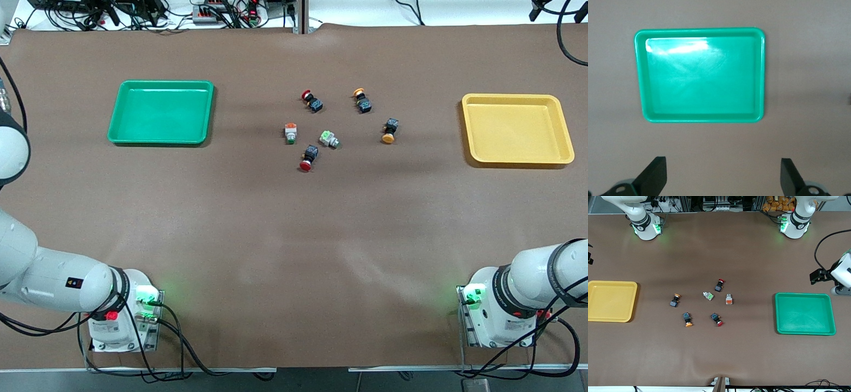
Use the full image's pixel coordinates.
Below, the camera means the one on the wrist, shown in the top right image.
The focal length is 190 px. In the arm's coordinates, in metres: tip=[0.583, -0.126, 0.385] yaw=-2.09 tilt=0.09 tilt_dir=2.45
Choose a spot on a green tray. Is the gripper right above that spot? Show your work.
Green tray: pixel (700, 73)
Spot straight below the gripper: (734, 94)
Gap right in the image: about -0.094 m
Gap up in the image: about 0.059 m
Image right, in the arm's axes = (cos(yaw), sin(yaw)) = (cos(-2.09), sin(-2.09)) = (-0.496, -0.868)
Image up, in the arm's axes = (-sin(yaw), cos(yaw)) = (0.868, -0.496)
Move = gap right * image right + gap up * image up = -0.094 * (-0.496, -0.868) + 0.059 * (0.868, -0.496) = (0.098, 0.052) m
Target = tip + move = (0.583, -0.126) + (0.098, 0.052) = (0.681, -0.074) m
Length of the move = sqrt(0.098^2 + 0.052^2) = 0.111 m
Lined up (within 0.02 m)? 0.111 >= 0.02, so no
